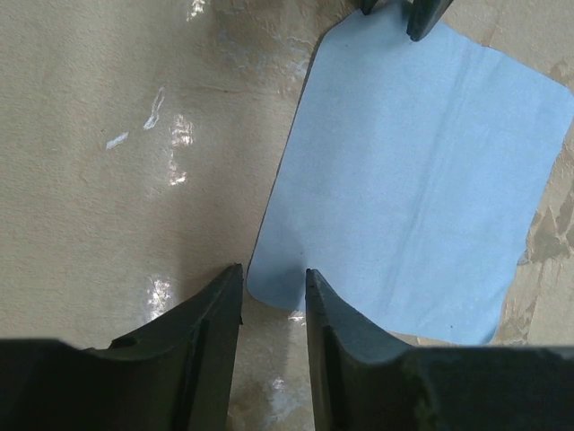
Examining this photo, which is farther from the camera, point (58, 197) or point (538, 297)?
point (538, 297)

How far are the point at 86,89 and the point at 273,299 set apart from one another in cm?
11.2

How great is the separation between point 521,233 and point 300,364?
132mm

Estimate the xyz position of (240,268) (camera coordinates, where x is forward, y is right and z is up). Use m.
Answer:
(0.139, -0.021, -0.020)

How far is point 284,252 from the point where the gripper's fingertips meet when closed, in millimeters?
12

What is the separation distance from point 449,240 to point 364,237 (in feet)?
0.15

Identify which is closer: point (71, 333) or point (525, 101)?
point (71, 333)

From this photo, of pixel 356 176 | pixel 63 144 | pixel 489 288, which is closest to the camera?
pixel 63 144

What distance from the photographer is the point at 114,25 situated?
0.13 meters

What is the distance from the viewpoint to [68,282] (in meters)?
0.14

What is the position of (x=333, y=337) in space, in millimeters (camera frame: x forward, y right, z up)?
(79, 9, -27)

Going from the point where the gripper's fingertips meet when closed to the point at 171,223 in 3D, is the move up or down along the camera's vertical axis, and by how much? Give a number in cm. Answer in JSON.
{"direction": "up", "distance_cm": 2.2}

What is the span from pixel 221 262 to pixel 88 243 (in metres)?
0.05

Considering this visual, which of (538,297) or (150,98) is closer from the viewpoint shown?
(150,98)

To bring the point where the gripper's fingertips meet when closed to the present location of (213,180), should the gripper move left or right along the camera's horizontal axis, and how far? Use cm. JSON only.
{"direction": "left", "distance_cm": 2.4}

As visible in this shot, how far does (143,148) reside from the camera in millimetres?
137

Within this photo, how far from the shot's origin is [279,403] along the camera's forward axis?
6.56 inches

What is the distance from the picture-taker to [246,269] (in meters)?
0.15

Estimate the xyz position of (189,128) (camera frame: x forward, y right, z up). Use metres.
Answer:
(0.139, -0.041, 0.036)

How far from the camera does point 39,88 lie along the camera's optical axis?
0.13 metres

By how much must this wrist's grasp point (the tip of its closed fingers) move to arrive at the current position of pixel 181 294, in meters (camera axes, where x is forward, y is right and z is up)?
(0.001, -0.039, -0.008)

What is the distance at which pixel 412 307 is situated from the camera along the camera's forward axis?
0.17m

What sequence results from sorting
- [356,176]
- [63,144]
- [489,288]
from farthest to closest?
[489,288] > [356,176] > [63,144]

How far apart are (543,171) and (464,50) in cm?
7.5

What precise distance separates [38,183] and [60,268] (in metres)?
0.03

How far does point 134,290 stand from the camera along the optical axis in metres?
0.14

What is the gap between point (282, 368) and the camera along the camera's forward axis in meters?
0.16
